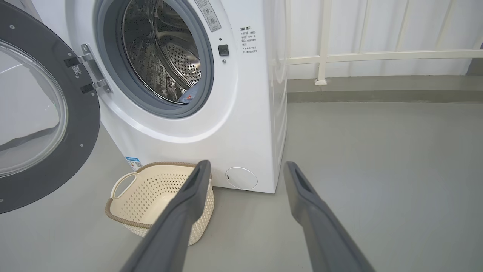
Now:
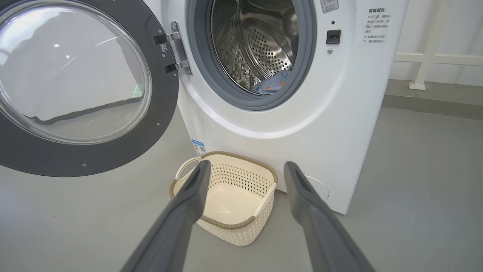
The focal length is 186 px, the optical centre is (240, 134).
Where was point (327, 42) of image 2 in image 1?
[220, 54]
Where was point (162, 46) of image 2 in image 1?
[74, 68]
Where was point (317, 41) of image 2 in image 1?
[213, 54]
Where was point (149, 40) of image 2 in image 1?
[58, 63]
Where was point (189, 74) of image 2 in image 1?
[109, 92]
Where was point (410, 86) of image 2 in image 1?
[315, 82]
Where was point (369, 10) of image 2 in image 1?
[241, 29]
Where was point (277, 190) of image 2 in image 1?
[215, 187]
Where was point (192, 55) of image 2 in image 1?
[109, 74]
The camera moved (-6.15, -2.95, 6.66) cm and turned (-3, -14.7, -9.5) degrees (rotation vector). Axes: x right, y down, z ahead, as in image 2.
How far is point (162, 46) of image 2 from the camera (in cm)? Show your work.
In image 1: (74, 68)
Lens distortion: too large to triangulate
Estimated depth: about 46.0 cm
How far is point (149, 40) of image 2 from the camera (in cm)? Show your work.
In image 1: (58, 63)
Lens distortion: too large to triangulate
Estimated depth: about 43.4 cm
